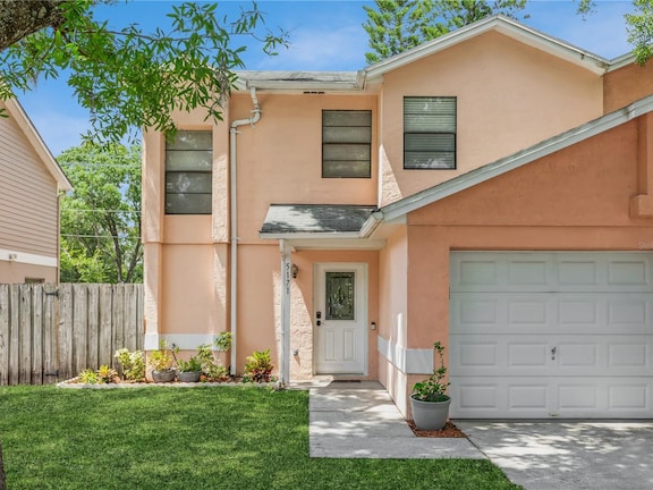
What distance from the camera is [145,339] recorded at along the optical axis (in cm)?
1074

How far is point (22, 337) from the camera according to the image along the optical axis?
1074 cm

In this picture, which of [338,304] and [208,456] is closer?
[208,456]

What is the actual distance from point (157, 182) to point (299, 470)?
7.30 m

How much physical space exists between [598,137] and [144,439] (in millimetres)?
7342

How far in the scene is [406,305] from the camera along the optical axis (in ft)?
25.1

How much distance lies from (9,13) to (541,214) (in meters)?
6.76

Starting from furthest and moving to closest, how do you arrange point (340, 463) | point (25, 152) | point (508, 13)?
point (508, 13)
point (25, 152)
point (340, 463)

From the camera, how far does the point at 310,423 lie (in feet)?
24.8

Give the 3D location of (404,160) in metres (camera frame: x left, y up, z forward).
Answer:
(-1.54, 1.68, 10.70)

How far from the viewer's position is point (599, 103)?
10856 mm

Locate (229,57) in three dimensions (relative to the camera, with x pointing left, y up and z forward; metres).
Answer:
(1.22, 2.36, 6.73)

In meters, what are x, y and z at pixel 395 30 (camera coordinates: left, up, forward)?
(-3.07, 9.62, 24.13)

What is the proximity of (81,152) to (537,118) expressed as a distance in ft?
109

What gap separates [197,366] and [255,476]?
17.6 feet

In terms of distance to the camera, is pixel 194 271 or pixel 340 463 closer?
pixel 340 463

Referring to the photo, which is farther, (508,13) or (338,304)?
(508,13)

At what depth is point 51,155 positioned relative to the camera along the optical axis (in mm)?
16899

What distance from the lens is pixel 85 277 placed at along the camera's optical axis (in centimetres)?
3688

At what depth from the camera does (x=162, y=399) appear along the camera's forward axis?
29.4 feet

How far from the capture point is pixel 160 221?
11007mm

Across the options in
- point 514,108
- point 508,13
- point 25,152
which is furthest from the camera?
point 508,13

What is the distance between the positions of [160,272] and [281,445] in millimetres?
5643
